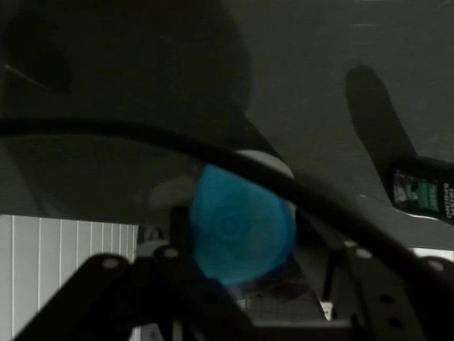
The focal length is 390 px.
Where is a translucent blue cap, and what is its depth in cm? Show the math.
Location: (242, 232)
Opposite edges: (189, 212), (290, 255)
Apparent span = sqrt((290 - 189)^2 + (255 - 212)^2) = 110 px
True span ≈ 4.3 cm
Depth = focal length * true span / apparent span = 390 * 4.3 / 110 = 15.2 cm
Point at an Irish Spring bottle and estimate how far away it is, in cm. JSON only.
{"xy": [429, 191], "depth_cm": 25.8}
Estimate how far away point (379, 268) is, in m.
0.117
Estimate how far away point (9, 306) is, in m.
0.515
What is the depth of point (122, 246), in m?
1.106
